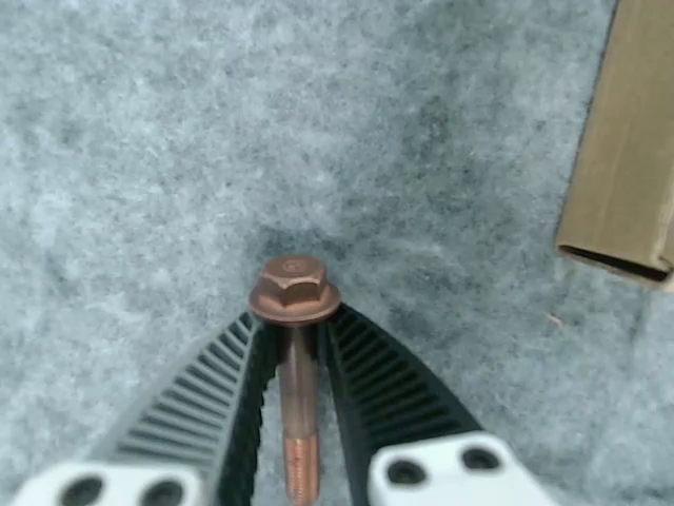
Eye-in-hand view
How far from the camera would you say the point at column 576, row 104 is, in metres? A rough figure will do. Approx. 0.14 m.
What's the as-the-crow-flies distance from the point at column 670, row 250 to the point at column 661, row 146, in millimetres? Approx. 24 mm.
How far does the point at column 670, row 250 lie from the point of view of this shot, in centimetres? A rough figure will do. Approx. 10 cm.
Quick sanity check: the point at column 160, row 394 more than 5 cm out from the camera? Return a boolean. True
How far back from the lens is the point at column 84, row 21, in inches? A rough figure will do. Approx. 5 in.
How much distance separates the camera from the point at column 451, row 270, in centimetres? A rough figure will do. Approx. 14 cm.
